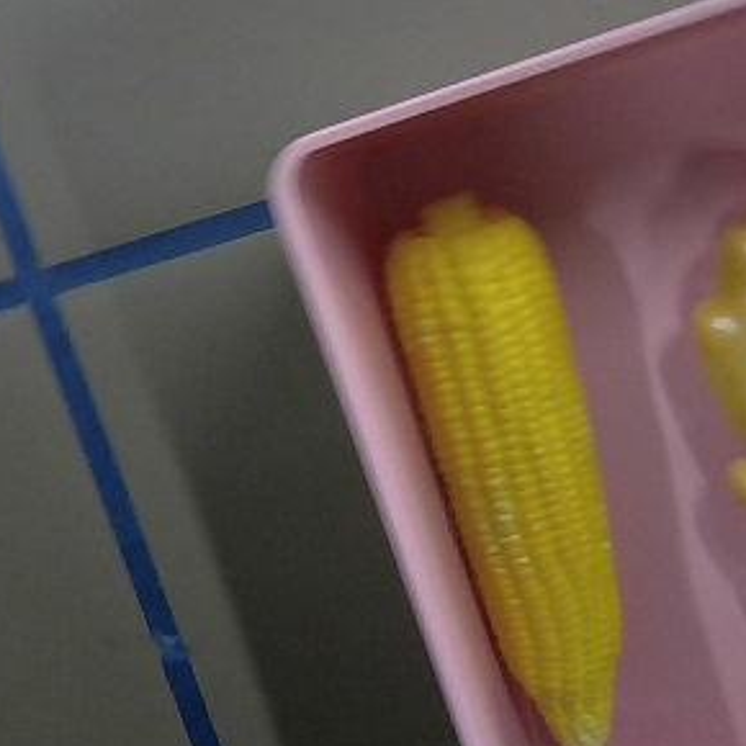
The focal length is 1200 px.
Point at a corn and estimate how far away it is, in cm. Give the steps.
Pixel: (477, 307)
Endpoints: (448, 499), (594, 459)
Size in the image = sqrt((594 - 448)^2 + (499 - 459)^2) = 151 px
Physical size: about 4.6 cm
Depth = focal length * physical size / size in the image = 1200 * 4.6 / 151 = 36.6 cm
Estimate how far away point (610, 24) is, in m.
0.38
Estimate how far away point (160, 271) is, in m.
0.39
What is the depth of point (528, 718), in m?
0.41
